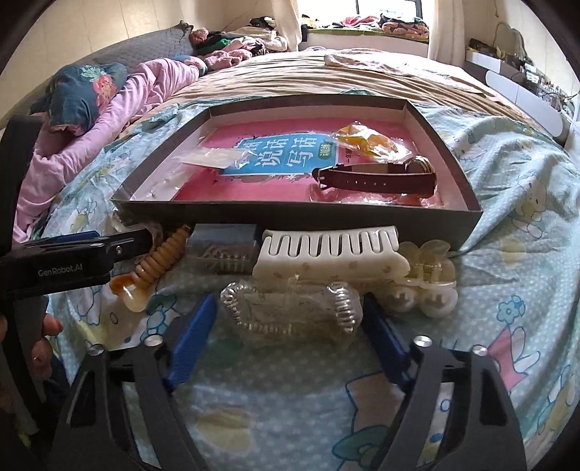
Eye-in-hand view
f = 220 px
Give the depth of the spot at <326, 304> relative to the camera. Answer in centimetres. I'd estimate 9.0 centimetres.
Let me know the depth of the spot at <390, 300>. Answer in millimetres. Close to 103 millimetres.
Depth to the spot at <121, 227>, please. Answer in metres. It's about 0.146 metres away.
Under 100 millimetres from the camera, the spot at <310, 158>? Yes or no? No.
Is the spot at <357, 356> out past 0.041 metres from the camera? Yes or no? Yes.
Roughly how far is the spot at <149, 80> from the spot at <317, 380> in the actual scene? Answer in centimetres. My estimate is 106.4 centimetres.
